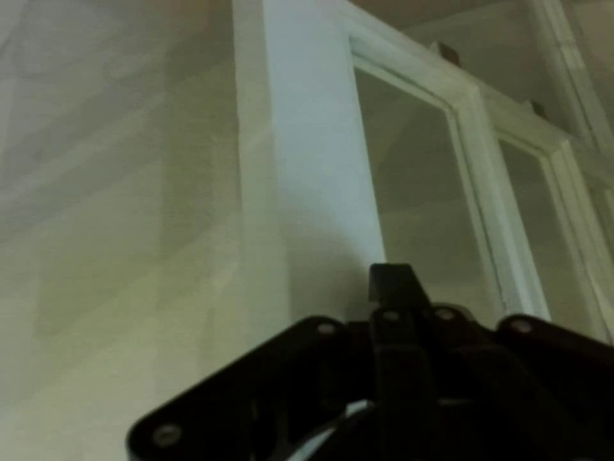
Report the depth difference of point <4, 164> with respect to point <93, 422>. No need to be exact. 9 cm
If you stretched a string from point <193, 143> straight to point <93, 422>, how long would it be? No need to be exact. 32 cm
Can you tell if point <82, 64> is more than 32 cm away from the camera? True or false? true
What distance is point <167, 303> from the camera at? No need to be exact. 50 cm
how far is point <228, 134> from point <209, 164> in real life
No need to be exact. 5 cm
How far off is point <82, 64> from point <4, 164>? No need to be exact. 16 cm
